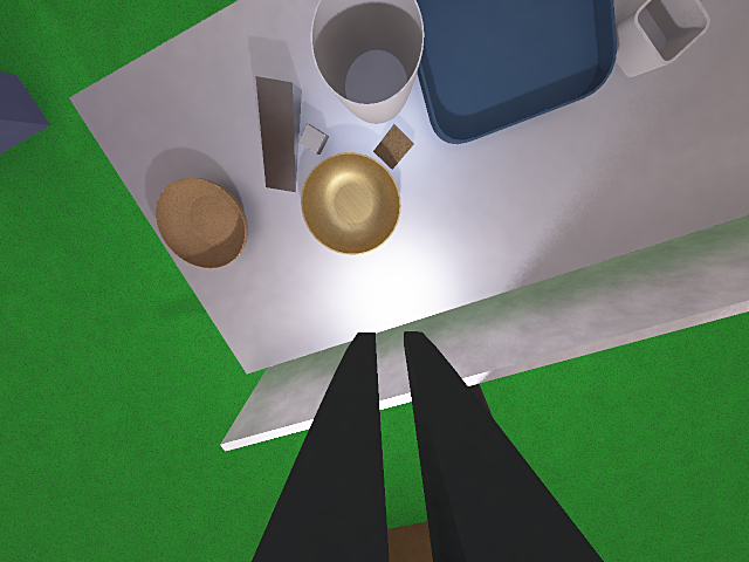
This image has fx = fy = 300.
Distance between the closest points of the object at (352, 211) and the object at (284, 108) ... 42 mm
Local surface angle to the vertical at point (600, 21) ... 1°
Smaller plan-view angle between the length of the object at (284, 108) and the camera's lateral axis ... 81°
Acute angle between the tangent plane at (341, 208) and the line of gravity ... 90°
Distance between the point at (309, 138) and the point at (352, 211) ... 150 mm
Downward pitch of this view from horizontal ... 69°
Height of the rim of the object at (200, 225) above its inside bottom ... 47 mm
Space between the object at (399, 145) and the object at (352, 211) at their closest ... 29 mm
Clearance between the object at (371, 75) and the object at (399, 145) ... 9 mm
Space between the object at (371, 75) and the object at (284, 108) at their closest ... 73 mm
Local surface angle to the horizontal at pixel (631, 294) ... 90°
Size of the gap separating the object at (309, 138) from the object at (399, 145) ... 85 mm
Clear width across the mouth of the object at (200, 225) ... 171 mm
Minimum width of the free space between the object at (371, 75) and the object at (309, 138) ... 58 mm
